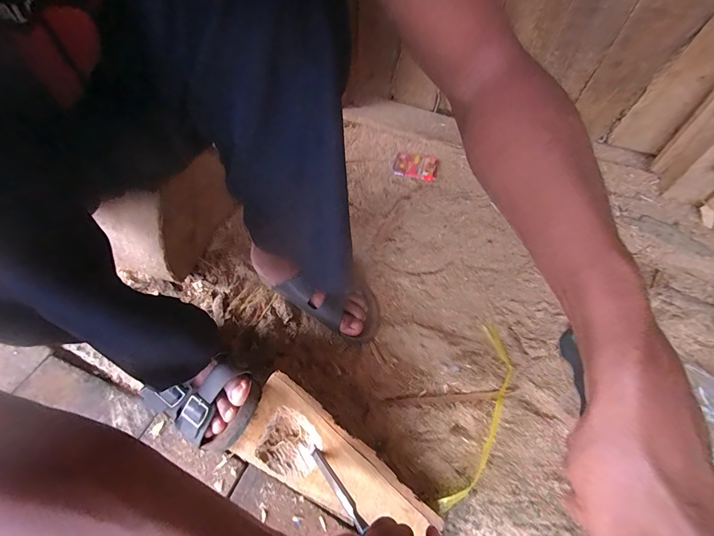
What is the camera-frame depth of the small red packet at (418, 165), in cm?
75.9
